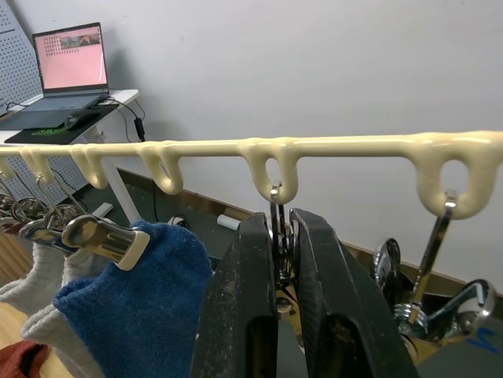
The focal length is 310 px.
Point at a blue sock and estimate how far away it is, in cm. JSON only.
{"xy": [135, 318], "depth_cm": 16.0}
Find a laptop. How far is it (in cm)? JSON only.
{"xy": [71, 53], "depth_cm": 110.0}
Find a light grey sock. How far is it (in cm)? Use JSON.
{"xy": [28, 294], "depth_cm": 18.8}
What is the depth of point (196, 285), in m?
0.168
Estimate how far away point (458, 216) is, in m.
0.070
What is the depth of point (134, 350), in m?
0.169
